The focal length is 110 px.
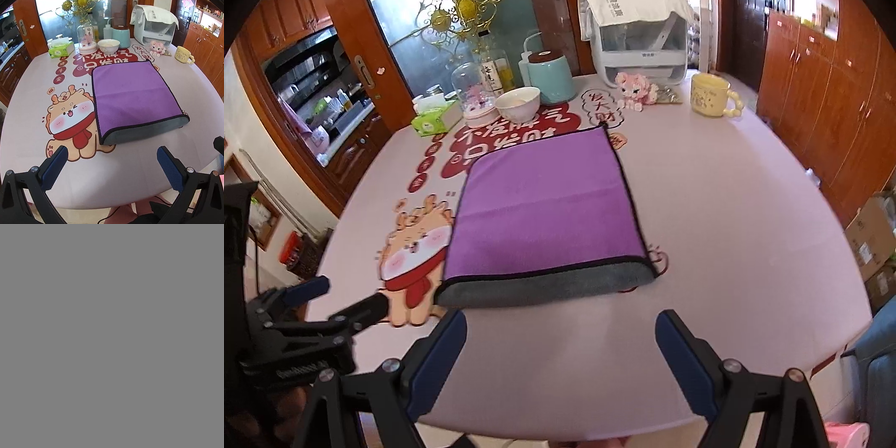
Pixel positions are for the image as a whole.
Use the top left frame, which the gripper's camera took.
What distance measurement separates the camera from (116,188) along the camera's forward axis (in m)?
0.210

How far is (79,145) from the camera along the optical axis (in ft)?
0.872

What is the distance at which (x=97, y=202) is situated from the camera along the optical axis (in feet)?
0.617

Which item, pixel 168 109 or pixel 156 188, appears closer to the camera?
pixel 156 188

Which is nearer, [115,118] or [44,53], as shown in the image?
[115,118]

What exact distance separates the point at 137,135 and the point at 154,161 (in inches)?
3.45

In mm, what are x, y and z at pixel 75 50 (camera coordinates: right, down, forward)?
(-222, -382, 550)

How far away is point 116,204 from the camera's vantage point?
0.187 meters

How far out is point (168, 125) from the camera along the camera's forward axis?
27.9 centimetres

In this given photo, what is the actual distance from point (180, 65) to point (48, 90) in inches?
27.78

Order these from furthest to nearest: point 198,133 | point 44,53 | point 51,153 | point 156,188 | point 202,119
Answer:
point 44,53, point 202,119, point 198,133, point 51,153, point 156,188

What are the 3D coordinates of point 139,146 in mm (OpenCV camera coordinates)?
(74, 92, 264)

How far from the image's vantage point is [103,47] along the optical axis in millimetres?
445

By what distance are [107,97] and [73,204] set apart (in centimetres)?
33.6

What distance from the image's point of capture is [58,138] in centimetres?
27.4

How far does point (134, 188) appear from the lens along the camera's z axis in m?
0.208

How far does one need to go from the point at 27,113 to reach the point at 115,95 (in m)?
0.352
